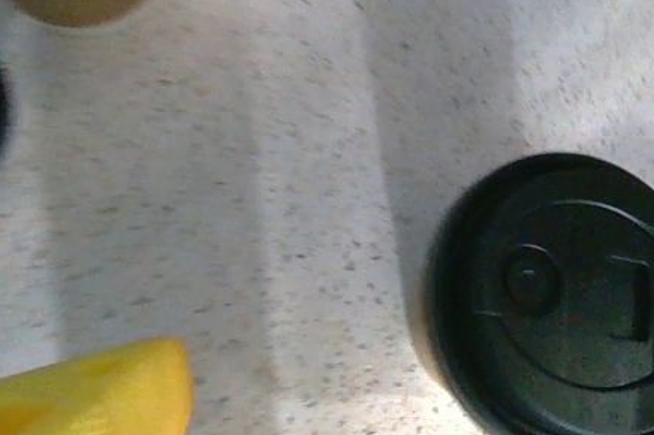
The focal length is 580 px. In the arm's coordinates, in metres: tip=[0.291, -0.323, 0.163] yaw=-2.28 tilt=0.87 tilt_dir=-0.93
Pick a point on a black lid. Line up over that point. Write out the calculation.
Black lid: pixel (561, 283)
Going straight down, the gripper lands at: (327, 378)
Gap right in the picture ≈ 0.050 m
Gap up in the picture ≈ 0.023 m
Picture right, in the arm's axes = (cos(yaw), sin(yaw)) = (cos(-2.28), sin(-2.28)) = (-0.651, -0.759)
Picture up, in the arm's axes = (-sin(yaw), cos(yaw)) = (0.759, -0.651)
Move = gap right × picture right + gap up × picture up = 0.050 × (-0.651, -0.759) + 0.023 × (0.759, -0.651) = (-0.015, -0.053) m
New position = tip + move = (0.291, -0.323) + (-0.015, -0.053) = (0.276, -0.376) m
Distance to move = √((-0.015)² + (-0.053)²) = 0.055 m
Lined up before moving (within 0.02 m)? 0.055 ≥ 0.02, so no
